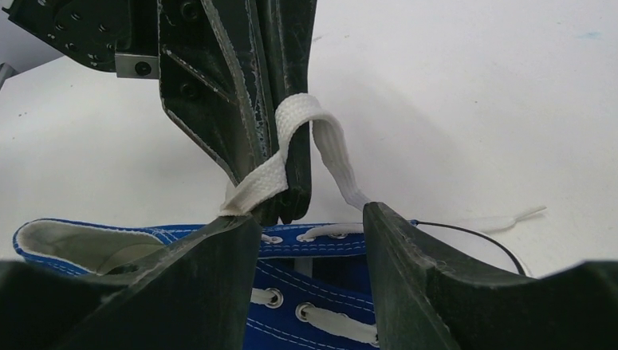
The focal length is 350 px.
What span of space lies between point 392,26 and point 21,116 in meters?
0.483

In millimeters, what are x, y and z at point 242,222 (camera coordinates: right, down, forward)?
(-22, 16, 116)

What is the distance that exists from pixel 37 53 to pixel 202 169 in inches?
19.64

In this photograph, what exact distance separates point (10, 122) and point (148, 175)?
286 mm

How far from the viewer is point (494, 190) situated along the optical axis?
0.221 m

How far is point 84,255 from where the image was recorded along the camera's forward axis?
164 millimetres

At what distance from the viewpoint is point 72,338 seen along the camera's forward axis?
0.138 ft

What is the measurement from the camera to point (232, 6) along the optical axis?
0.096 meters

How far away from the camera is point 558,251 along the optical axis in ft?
0.617

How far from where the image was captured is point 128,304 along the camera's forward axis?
4.8 cm

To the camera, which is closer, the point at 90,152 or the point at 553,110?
the point at 553,110

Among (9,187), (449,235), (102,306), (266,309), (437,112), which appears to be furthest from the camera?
(9,187)

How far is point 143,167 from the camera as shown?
0.320 meters

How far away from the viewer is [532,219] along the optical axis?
0.203 meters

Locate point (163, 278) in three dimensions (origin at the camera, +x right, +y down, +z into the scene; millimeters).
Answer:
(-26, 19, 63)

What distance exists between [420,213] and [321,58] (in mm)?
216

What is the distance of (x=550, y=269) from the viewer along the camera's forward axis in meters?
0.184

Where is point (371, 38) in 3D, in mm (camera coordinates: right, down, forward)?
(69, -148, 369)

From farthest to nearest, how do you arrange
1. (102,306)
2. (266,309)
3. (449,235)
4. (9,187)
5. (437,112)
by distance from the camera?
(9,187)
(437,112)
(449,235)
(266,309)
(102,306)

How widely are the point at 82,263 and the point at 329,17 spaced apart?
37.5 centimetres

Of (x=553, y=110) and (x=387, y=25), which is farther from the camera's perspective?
(x=387, y=25)

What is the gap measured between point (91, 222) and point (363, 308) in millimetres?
237

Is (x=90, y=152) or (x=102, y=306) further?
(x=90, y=152)
